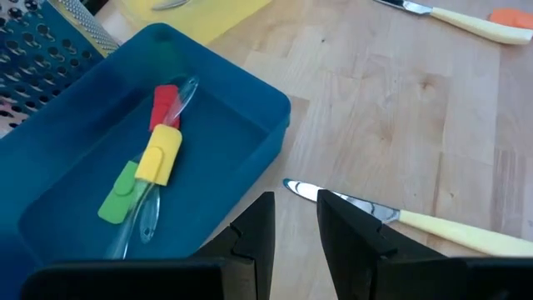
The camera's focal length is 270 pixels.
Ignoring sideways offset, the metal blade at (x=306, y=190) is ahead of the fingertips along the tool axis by 13.1 centimeters.
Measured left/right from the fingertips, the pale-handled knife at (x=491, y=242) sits 17.0 centimeters to the right.
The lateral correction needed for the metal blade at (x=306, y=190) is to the right.
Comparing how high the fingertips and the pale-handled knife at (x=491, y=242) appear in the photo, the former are higher.
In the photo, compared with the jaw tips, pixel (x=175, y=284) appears lower.
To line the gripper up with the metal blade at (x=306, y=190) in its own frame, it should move 2.5 centimeters to the right and 6.5 centimeters down.
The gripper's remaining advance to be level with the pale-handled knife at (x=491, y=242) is 8.2 centimeters.
